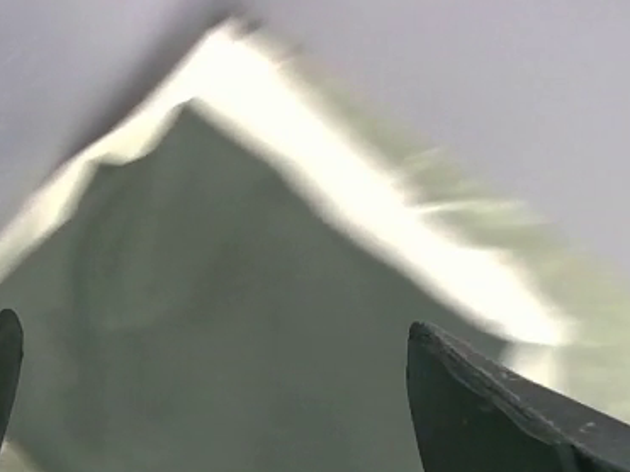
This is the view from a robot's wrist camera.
Input: The dark top shirt near (209, 406) is less than 8.8 in from camera, true? (Y/N)
Output: N
Input: So which is further, the spot at pixel (365, 411) or the spot at pixel (430, 450)?
Output: the spot at pixel (365, 411)
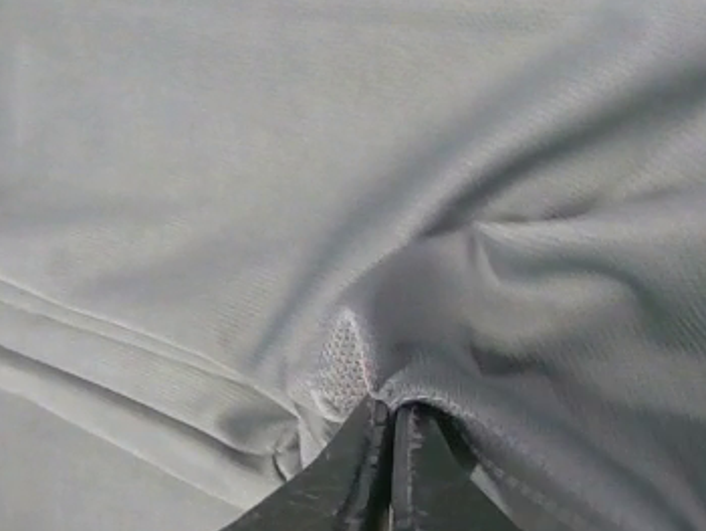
Input: The grey fabric near (610, 239) is less than 3.9 in from camera, true? (Y/N)
Output: N
Input: So which is further, the spot at pixel (390, 69) or the spot at pixel (118, 461)?
Output: the spot at pixel (118, 461)
